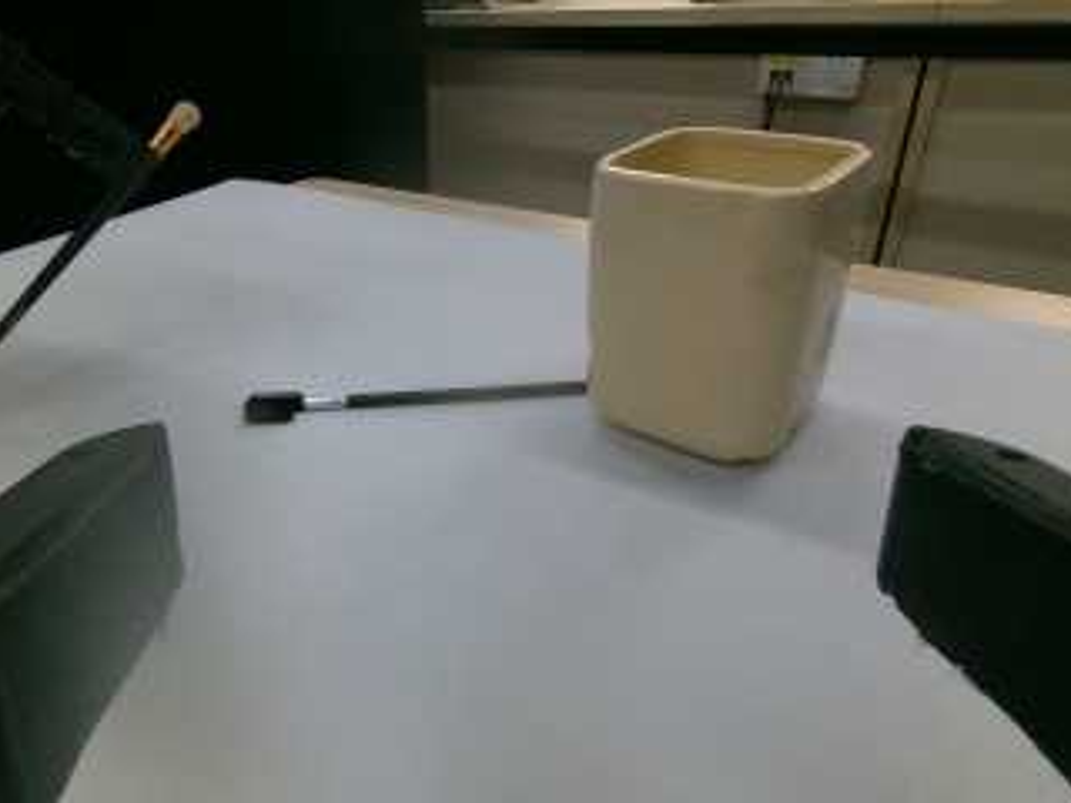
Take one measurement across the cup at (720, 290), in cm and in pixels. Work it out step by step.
True size ~ 13.4 cm
Edges: (703, 455), (737, 132)
Size in the image = sqrt((737 - 703)**2 + (455 - 132)**2) = 325 px
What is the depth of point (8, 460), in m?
0.32
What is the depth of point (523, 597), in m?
0.24
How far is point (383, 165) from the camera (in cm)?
142.9
